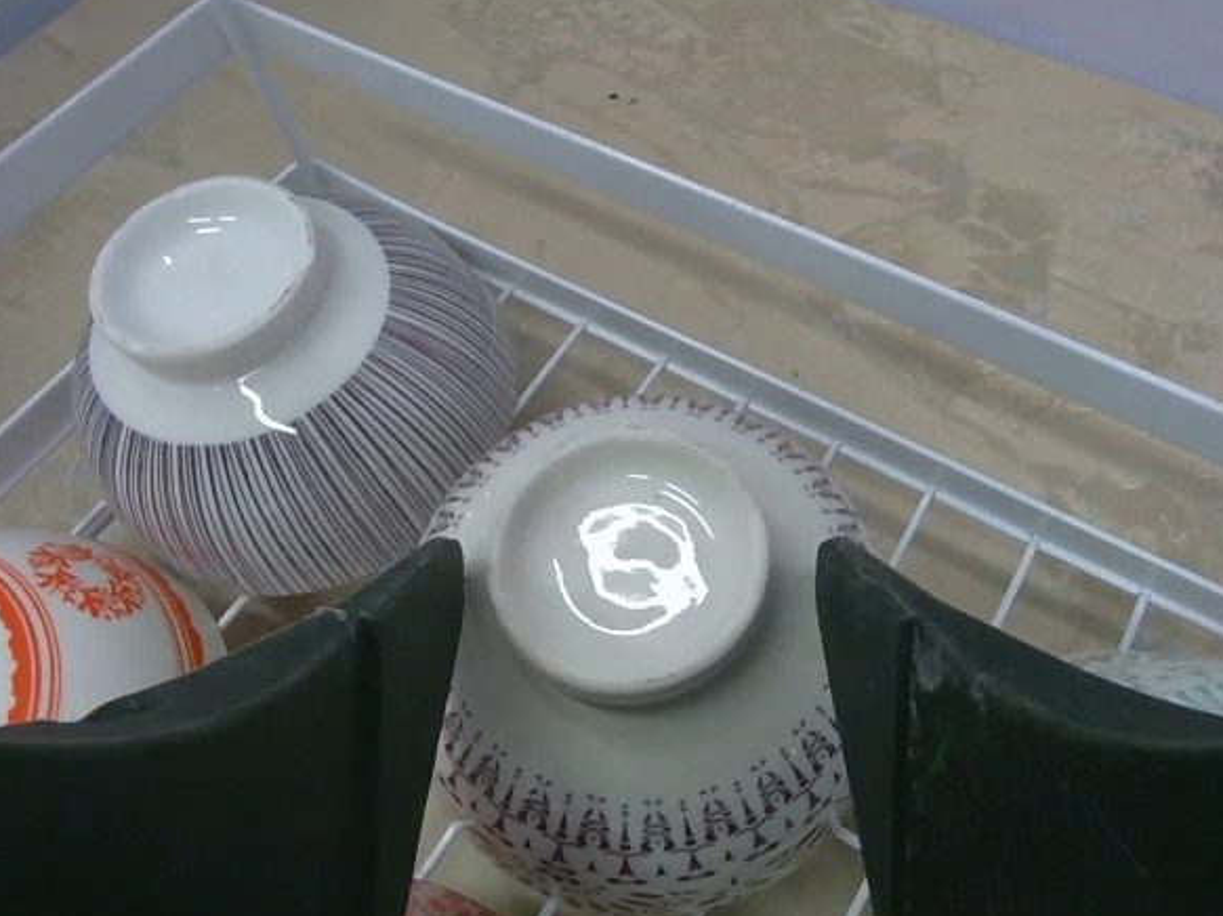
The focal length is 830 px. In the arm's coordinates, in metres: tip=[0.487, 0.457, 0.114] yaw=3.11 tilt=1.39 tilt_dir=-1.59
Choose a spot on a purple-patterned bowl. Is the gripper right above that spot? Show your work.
Purple-patterned bowl: pixel (297, 368)
Going straight down, the gripper lands at: (638, 556)
Offset right in the image ≈ -0.073 m
Offset up in the image ≈ 0.045 m
Image right, in the arm's axes = (cos(yaw), sin(yaw)) = (cos(3.11), sin(3.11)) = (-1.000, 0.032)
Image up, in the arm's axes = (-sin(yaw), cos(yaw)) = (-0.032, -1.000)
Move = offset right · image right + offset up · image up = -0.073 · (-1.000, 0.032) + 0.045 · (-0.032, -1.000) = (0.072, -0.047) m
Goal = tip + move = (0.487, 0.457) + (0.072, -0.047) = (0.559, 0.410) m
Length of the move = √(0.072² + (-0.047)²) = 0.086 m
Lined up (within 0.02 m)? 0.086 ≥ 0.02, so no
